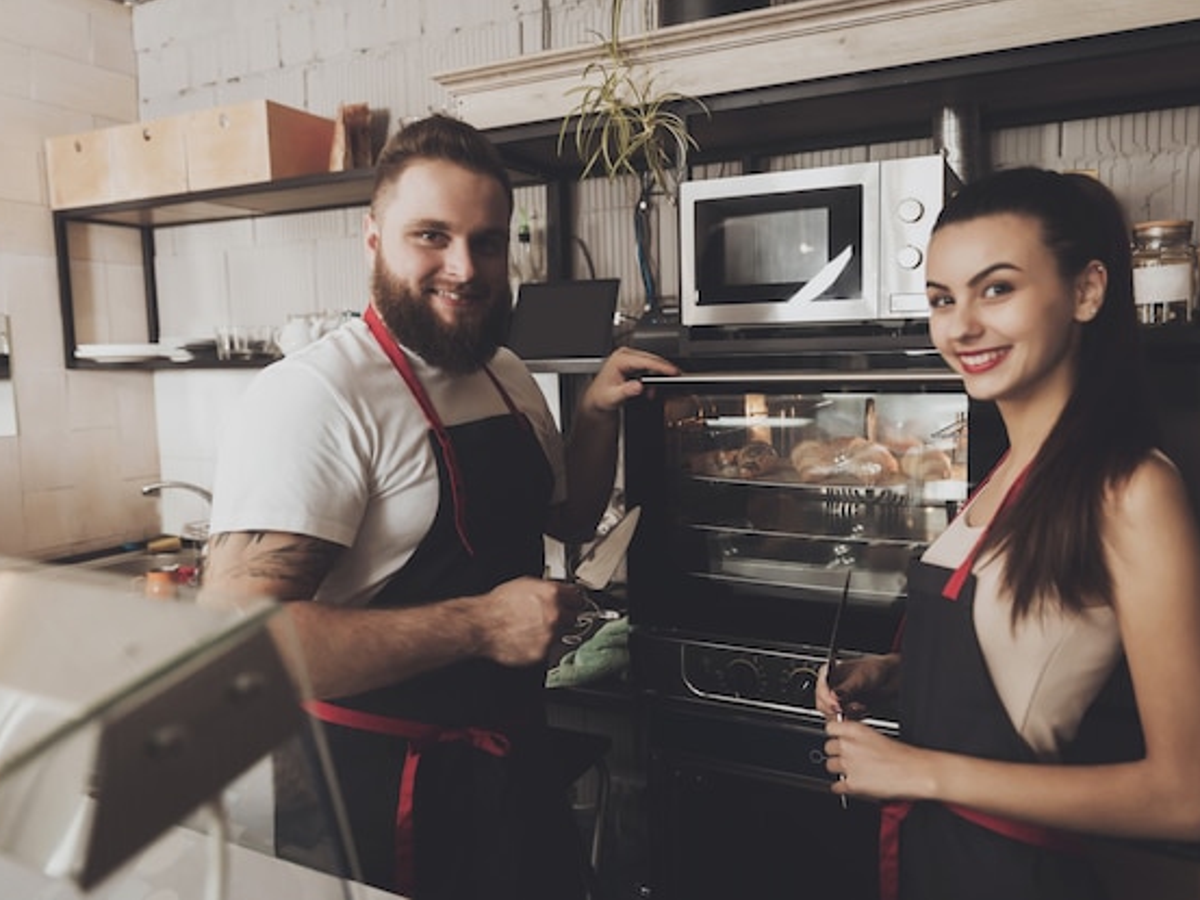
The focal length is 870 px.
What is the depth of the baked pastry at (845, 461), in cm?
186.8
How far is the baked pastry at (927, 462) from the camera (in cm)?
180.3
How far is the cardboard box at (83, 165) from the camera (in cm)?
299.4
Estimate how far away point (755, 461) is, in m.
1.980
